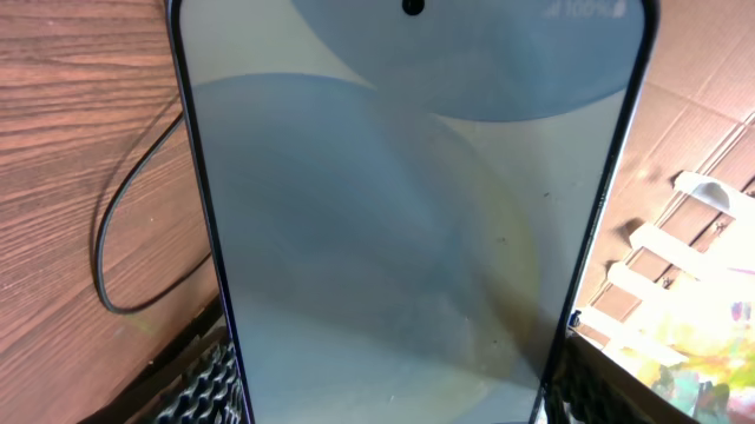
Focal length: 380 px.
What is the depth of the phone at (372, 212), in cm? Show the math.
True size: about 7.5 cm
Opposite edges: (205, 212), (601, 212)
Size in the image = 601 - 205 = 396 px
Distance = focal length * true size / size in the image = 380 * 7.5 / 396 = 7.2 cm
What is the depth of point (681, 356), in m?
0.965
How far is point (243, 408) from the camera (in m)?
0.096
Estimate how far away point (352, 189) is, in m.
0.072
